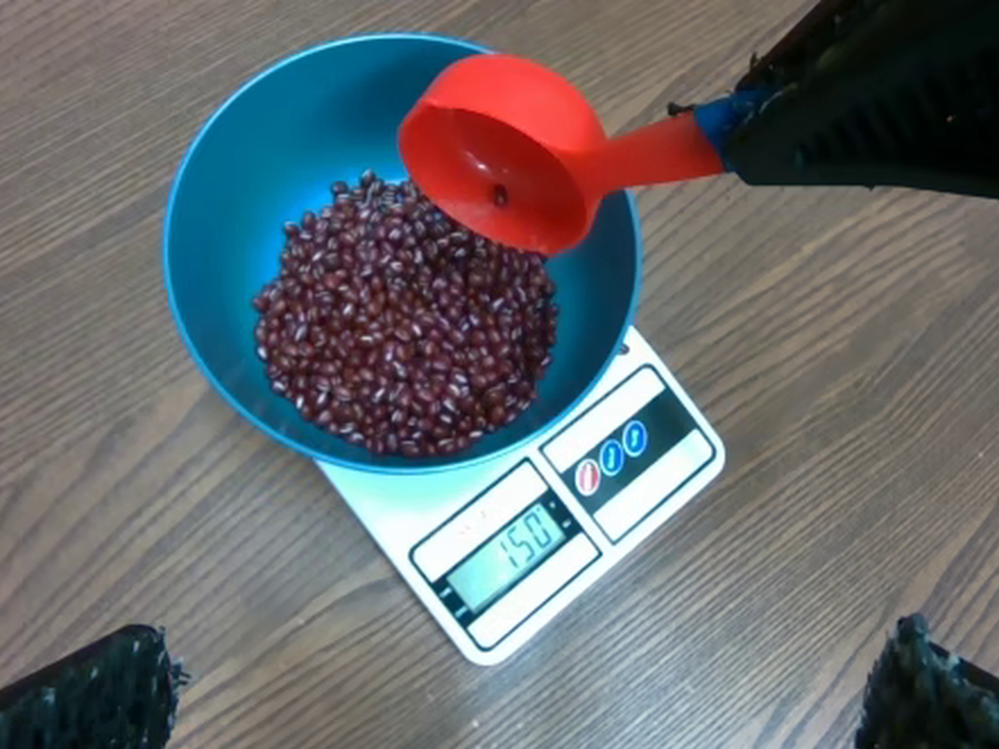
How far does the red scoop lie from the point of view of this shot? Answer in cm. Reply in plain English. The red scoop lies at roughly 22.5 centimeters from the camera.
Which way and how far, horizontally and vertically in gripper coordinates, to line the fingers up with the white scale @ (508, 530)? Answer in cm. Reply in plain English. To line the gripper up with the white scale @ (508, 530) in its own frame, it should move 1.0 centimeters left and 11.7 centimeters down.
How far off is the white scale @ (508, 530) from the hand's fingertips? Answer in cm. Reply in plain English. From the end effector fingertips to the white scale it is 22.9 centimeters.
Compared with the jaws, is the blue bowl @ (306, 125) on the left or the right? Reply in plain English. Compared with the jaws, the blue bowl is off to the left.
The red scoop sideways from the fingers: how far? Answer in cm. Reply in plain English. Relative to the jaws, the side-to-side position of the red scoop is 0.4 centimeters left.
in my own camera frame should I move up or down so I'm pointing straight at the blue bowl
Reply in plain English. Aiming the end effector at the blue bowl requires, in the camera image, a move up.
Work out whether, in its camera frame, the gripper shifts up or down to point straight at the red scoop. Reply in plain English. In the wrist camera image, pointing straight at the red scoop requires the gripper to move up.
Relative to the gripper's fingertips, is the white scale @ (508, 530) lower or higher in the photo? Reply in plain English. The white scale @ (508, 530) is higher in the photo.
